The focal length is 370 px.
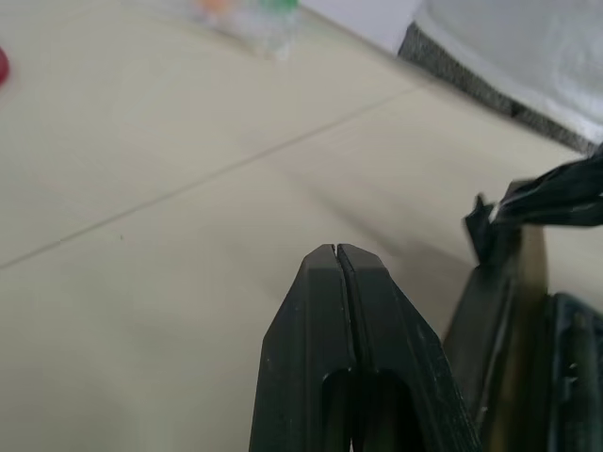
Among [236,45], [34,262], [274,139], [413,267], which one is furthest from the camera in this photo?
[236,45]

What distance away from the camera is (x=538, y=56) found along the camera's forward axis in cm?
56.5

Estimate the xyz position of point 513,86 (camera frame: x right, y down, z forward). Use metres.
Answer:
(0.336, -0.226, 0.589)

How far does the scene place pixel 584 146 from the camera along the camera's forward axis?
595 mm

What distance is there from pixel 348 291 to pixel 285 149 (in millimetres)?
245

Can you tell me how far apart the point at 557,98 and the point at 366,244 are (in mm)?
532

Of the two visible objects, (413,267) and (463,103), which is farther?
(463,103)

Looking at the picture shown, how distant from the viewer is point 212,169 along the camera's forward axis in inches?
10.04

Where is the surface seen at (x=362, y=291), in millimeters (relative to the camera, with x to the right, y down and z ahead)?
(11, 12, 70)

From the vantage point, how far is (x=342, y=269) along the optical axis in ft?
0.253

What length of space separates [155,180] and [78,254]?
71mm

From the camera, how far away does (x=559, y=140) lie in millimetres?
614

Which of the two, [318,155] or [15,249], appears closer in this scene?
[15,249]

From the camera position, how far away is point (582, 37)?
532 millimetres

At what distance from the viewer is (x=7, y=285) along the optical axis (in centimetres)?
15.4

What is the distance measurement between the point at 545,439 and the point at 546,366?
0.133ft

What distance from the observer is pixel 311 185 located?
27.5 centimetres

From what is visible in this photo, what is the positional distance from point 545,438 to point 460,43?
0.620 metres

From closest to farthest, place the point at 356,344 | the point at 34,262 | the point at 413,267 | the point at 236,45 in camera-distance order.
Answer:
the point at 356,344
the point at 34,262
the point at 413,267
the point at 236,45

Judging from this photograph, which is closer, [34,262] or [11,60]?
[34,262]

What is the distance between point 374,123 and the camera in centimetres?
40.0

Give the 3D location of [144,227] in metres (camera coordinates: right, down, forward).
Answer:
(-0.085, 0.000, 0.199)
